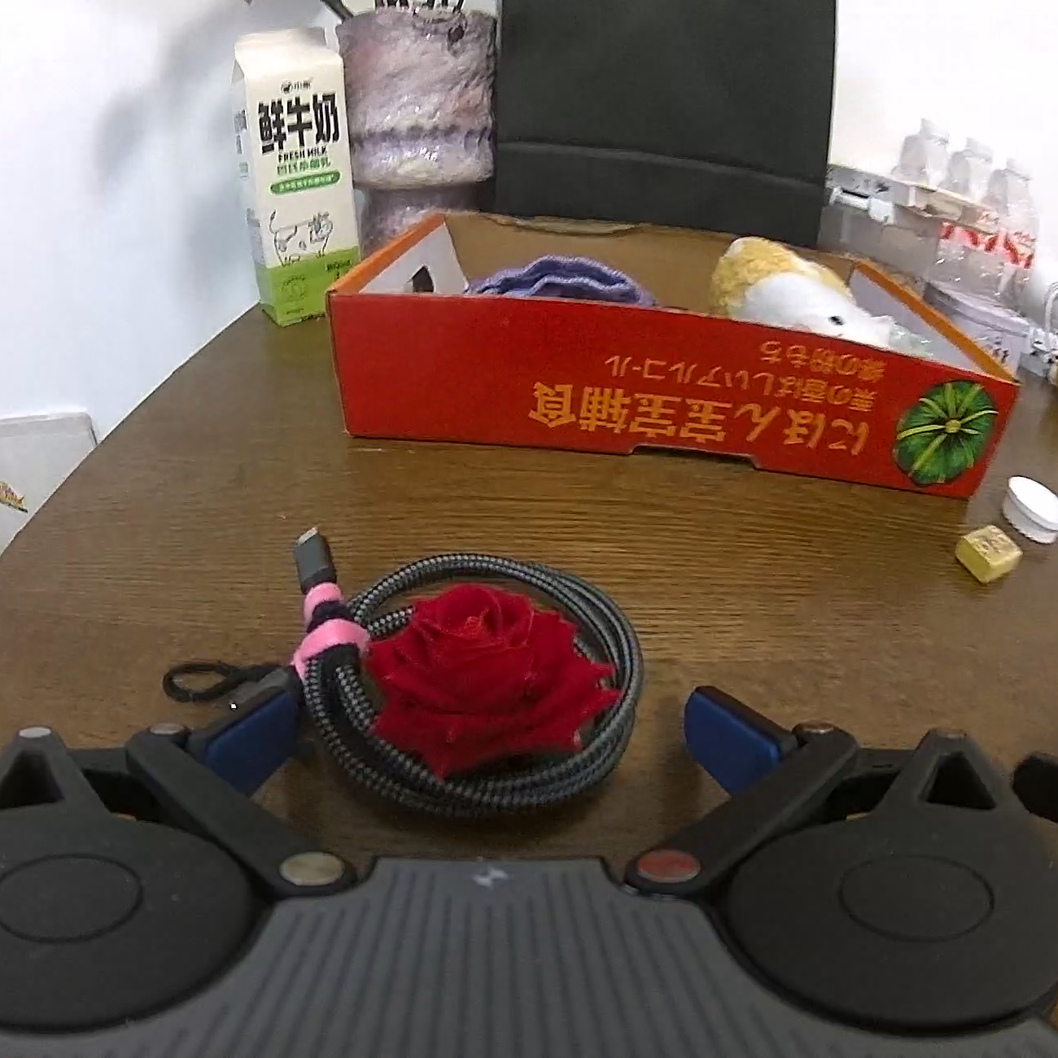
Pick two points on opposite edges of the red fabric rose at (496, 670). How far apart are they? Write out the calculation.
Real size ≈ 4.7 cm
Opposite edges: (381, 696), (582, 652)
Size in pixels = sqrt((582 - 381)^2 + (696 - 652)^2) = 206 px
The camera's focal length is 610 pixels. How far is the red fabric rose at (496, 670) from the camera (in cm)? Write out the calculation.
Distance = focal length * real size / size in pixels = 610 * 4.7 / 206 = 13.9 cm
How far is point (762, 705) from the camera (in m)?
0.161
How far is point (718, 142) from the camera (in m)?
0.353
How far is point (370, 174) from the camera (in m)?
0.380
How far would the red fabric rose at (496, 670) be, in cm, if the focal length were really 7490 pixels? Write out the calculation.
Distance = focal length * real size / size in pixels = 7490 * 4.7 / 206 = 170.9 cm
